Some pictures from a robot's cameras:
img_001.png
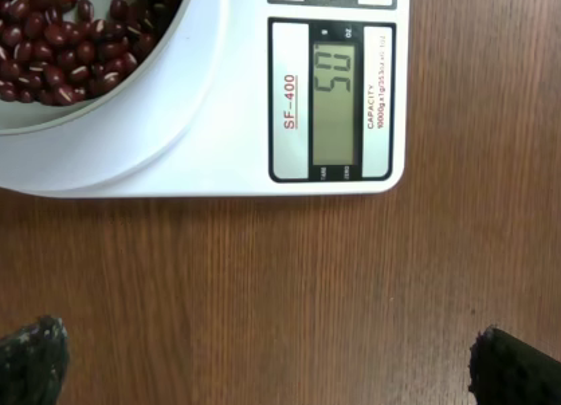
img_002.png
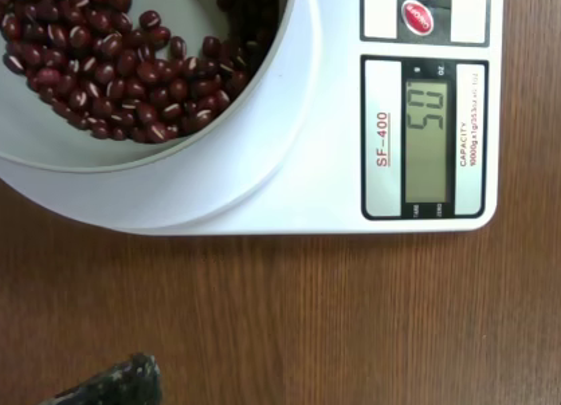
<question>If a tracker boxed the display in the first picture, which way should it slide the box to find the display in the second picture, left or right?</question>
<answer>right</answer>
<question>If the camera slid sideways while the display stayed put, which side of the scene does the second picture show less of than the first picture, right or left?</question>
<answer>right</answer>
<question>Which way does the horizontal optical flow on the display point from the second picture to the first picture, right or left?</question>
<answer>left</answer>
